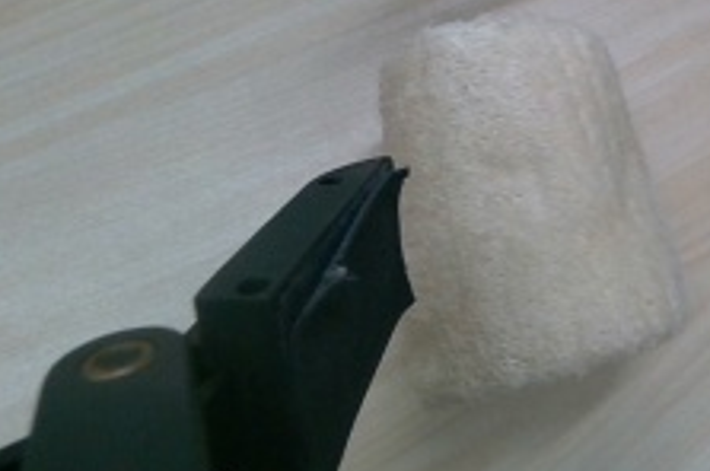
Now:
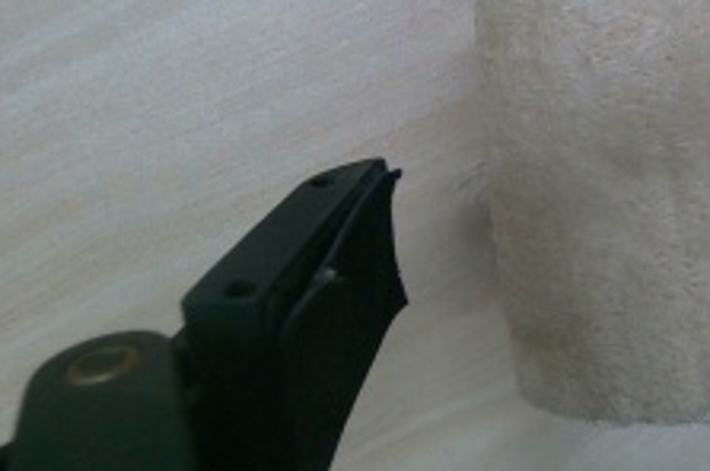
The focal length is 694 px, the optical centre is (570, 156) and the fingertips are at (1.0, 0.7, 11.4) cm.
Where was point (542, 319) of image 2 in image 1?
[436, 309]
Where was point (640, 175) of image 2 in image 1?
[511, 172]
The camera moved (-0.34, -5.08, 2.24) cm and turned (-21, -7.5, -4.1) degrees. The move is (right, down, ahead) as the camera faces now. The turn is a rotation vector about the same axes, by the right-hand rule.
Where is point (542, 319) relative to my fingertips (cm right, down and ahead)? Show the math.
In image 1: (436, 309)
Lens distortion: small
With the camera's turn undone = (436, 309) rotated by (21, 7.5, 4.1) degrees = (529, 44)
Shift in y = 44 - 319 = -275 px
Pixels from centre = 44 - 156 = -112 px
Depth = (focal length * move down - pixels from centre * move ahead) / shift = (694 * (-5.08) - (-112) * 2.24) / (-275) = (-3525.52 - (-250.88)) / (-275) = -3274.64 / (-275) = 11.9 cm
Right of the camera = (x - centre x) * depth / focal length = (542 - 570) * 11.9 / 694 = -0.5 cm
Down from the camera = (y - centre y) * depth / focal length = (319 - 156) * 11.9 / 694 = 2.8 cm
From the fingertips = (right, down, depth) - fingertips = (-0.5, 2.8, 11.9) - (1.0, 0.7, 11.4) = (-1.5, 2.1, 0.5) cm
Is that point where the fingertips would close? no
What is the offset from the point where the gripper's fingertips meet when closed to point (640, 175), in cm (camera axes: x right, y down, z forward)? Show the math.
In image 1: (511, 172)
Lens distortion: small
With the camera's turn undone = (511, 172) rotated by (21, 7.5, 4.1) degrees = (611, -93)
Shift in y = -93 - 175 = -268 px
Pixels from centre = -93 - 156 = -249 px
Depth = (focal length * move down - pixels from centre * move ahead) / shift = (694 * (-5.08) - (-249) * 2.24) / (-268) = (-3525.52 - (-557.76)) / (-268) = -2967.76 / (-268) = 11.1 cm
Right of the camera = (x - centre x) * depth / focal length = (640 - 570) * 11.1 / 694 = 1.1 cm
Down from the camera = (y - centre y) * depth / focal length = (175 - 156) * 11.1 / 694 = 0.3 cm
From the fingertips = (right, down, depth) - fingertips = (1.1, 0.3, 11.1) - (1.0, 0.7, 11.4) = (0.1, -0.4, -0.3) cm
Is that point where the fingertips would close? yes
